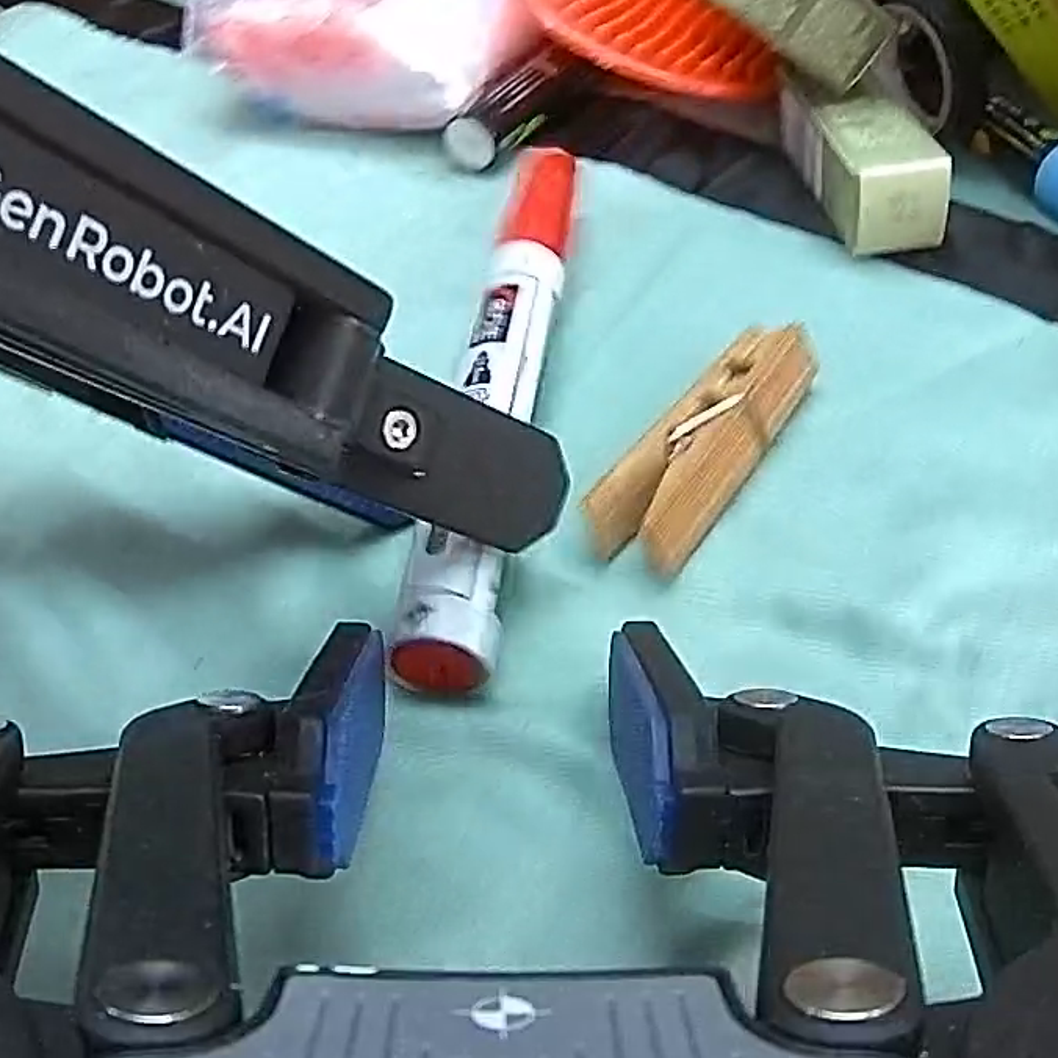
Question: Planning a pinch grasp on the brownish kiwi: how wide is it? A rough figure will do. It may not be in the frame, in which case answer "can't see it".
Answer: can't see it

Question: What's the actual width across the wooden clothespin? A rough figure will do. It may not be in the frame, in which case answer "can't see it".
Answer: 0.02 m

